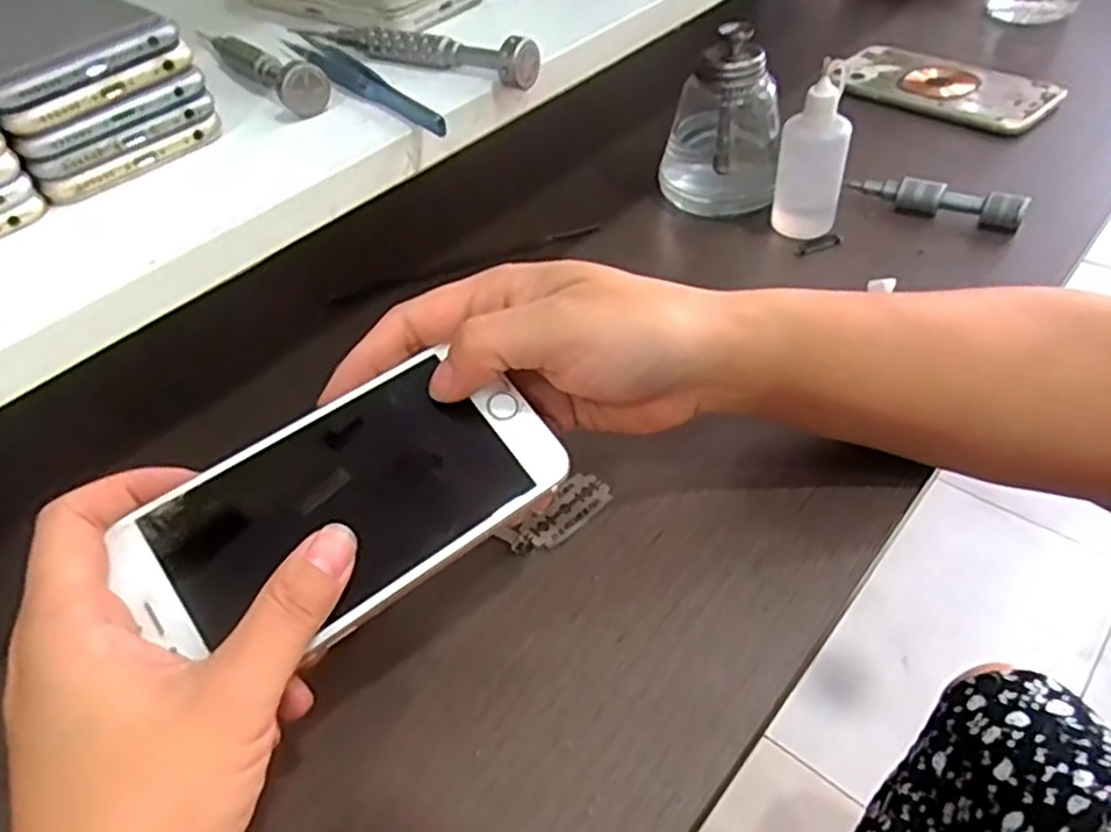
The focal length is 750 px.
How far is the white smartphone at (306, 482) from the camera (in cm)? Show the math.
Edge pixels: (142, 634), (535, 411)
Real size parallel to the image plane ≈ 14.2 cm
Size in the image = √((535 - 142)² + (634 - 411)²) = 452 px
Distance from the camera = focal length × real size / size in the image = 750 × 14.2 / 452 = 23.6 cm
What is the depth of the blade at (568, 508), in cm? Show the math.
Edge pixels: (517, 552), (597, 476)
Real size parallel to the image plane ≈ 4.6 cm
Size in the image = √((597 - 517)² + (552 - 476)²) = 110 px
Distance from the camera = focal length × real size / size in the image = 750 × 4.6 / 110 = 31.4 cm
